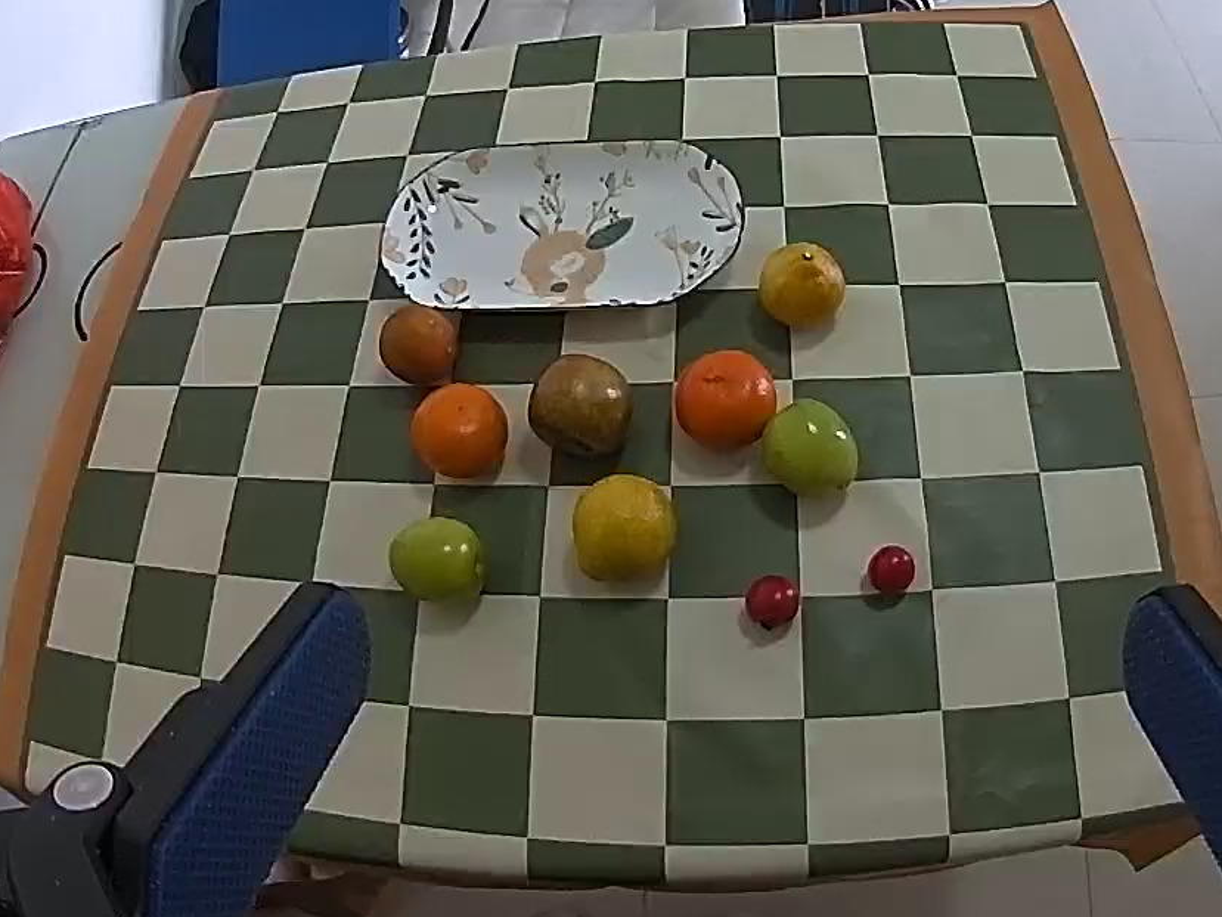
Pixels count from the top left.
width of the brown fruit at (583, 402) in scene (centimetres): 6.3
the brown fruit at (583, 402) distance from lens (centimetres): 55.0
